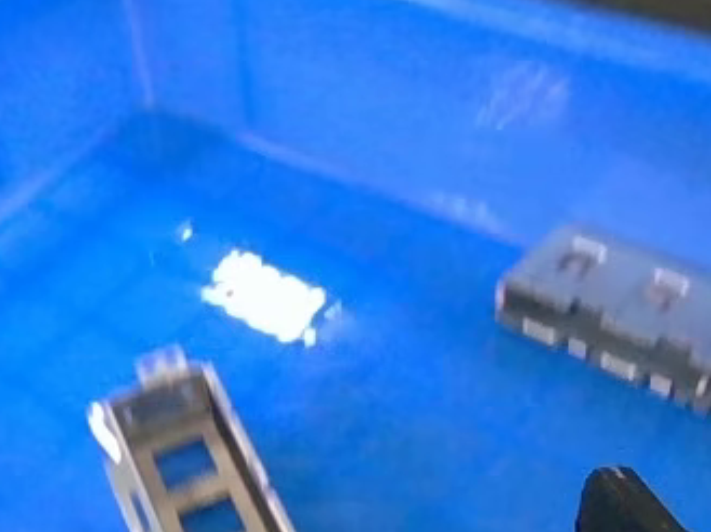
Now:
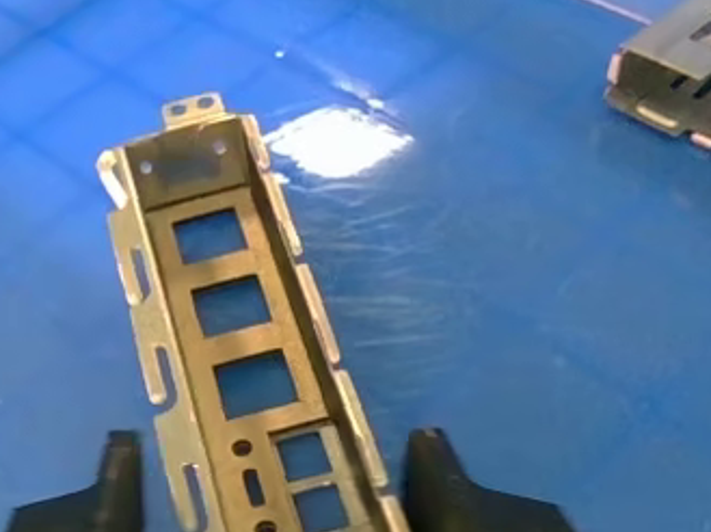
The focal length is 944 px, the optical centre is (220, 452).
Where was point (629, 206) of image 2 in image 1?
[524, 408]
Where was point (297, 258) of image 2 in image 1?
[265, 487]
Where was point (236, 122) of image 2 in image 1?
[199, 374]
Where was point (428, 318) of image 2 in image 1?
[370, 520]
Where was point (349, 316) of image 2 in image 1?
[309, 525]
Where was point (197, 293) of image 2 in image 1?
[182, 515]
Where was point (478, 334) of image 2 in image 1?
[412, 531]
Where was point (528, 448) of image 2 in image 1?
out of view
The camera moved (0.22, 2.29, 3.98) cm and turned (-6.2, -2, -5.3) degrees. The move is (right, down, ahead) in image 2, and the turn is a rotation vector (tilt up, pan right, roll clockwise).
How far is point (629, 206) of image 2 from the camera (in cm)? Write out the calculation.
Match in image 1: (524, 408)
Lens distortion: small
With the camera's turn undone = (524, 408) rotated by (6.2, 2, 5.3) degrees = (571, 334)
Disparity in y = 334 - 206 = 128 px
Pixels from centre = 334 - 452 = -118 px
Depth = (focal length * move down - pixels from centre * move ahead) / disparity = (944 * 2.29 - (-118) * 3.98) / 128 = (2161.76 - (-469.64)) / 128 = 2631.4 / 128 = 20.6 cm
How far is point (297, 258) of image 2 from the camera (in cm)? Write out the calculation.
Match in image 1: (265, 487)
Lens distortion: small
With the camera's turn undone = (265, 487) rotated by (6.2, 2, 5.3) degrees = (299, 390)
Disparity in y = 390 - 258 = 132 px
Pixels from centre = 390 - 452 = -62 px
Depth = (focal length * move down - pixels from centre * move ahead) / disparity = (944 * 2.29 - (-62) * 3.98) / 132 = (2161.76 - (-246.76)) / 132 = 2408.52 / 132 = 18.2 cm
